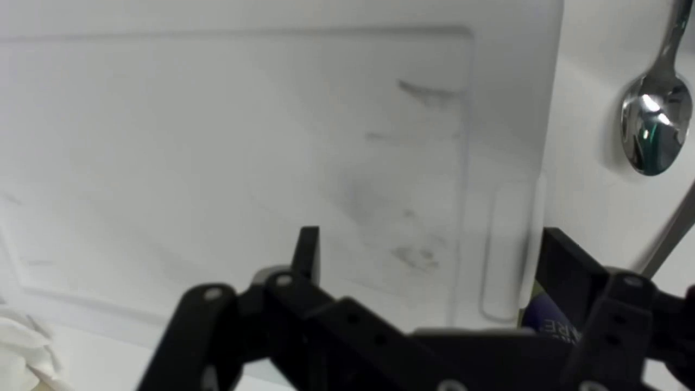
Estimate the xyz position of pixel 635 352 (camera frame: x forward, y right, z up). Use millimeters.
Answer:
(81, 58, -32)

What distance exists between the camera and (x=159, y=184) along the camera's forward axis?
21.0cm

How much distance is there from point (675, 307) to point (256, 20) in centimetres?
17.1

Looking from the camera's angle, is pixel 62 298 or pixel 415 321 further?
pixel 62 298

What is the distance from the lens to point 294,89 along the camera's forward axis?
168 millimetres

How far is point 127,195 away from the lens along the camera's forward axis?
21.9cm

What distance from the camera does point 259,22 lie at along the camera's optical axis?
16.0cm

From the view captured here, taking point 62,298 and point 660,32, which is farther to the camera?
point 62,298

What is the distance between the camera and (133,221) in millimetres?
225

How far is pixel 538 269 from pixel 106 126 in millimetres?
215

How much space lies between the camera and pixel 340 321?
9.1 cm

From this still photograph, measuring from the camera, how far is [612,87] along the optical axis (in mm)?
246

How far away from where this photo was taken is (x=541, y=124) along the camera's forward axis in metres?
0.142

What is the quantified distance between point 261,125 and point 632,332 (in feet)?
0.493

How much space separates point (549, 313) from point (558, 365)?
18.6 centimetres

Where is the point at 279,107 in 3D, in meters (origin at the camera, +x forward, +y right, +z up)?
(0.173, -0.031, 0.039)

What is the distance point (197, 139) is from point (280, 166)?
0.044m

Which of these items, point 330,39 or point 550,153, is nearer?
point 330,39

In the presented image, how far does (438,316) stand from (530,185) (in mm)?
74

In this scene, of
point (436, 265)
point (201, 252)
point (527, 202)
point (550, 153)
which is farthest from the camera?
point (550, 153)

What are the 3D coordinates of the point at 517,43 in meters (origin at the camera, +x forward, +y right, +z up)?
(0.135, 0.056, 0.052)

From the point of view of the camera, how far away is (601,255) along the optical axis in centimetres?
28.8

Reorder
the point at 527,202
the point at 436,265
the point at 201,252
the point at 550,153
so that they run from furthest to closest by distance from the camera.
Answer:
the point at 550,153, the point at 201,252, the point at 436,265, the point at 527,202
